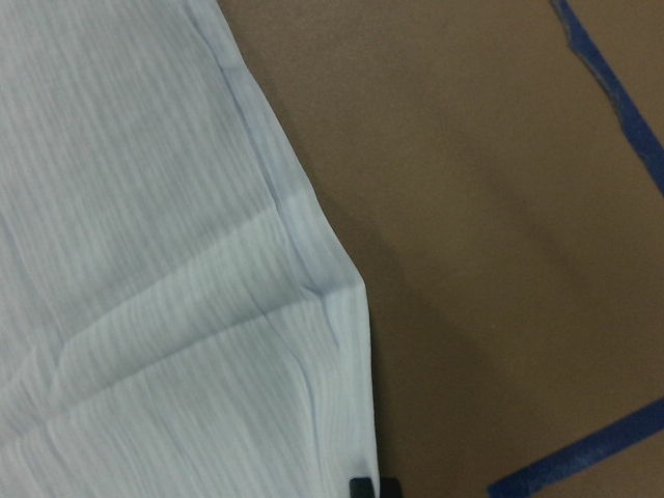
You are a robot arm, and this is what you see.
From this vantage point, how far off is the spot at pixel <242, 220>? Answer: 0.201 meters
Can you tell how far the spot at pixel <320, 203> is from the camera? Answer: 0.201 meters
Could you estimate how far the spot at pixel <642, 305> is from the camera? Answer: 0.183 meters
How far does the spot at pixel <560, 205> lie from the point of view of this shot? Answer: 0.191 meters
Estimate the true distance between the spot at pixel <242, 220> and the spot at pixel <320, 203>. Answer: 0.033 meters
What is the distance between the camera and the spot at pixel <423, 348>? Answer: 0.190 meters
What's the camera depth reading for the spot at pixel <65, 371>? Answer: 0.202 meters
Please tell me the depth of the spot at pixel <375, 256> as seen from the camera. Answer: 0.196 meters
